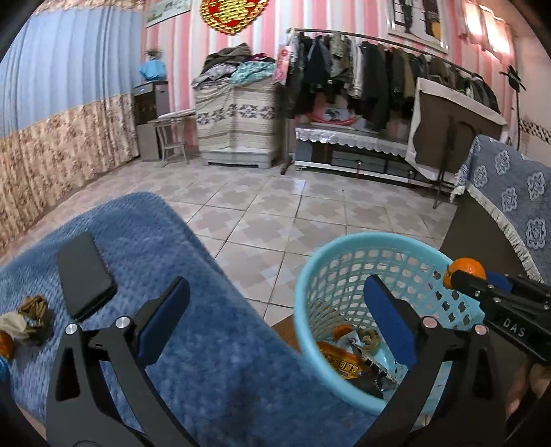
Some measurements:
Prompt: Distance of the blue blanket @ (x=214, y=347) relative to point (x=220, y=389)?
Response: My estimate is 0.04 m.

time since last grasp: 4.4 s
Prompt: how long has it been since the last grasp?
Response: it's been 4.4 s since the last grasp.

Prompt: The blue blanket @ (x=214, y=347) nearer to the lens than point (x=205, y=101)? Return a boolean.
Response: True

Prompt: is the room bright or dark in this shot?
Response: bright and well lit

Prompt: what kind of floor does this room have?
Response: light tiled floor

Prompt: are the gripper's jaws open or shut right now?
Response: wide open

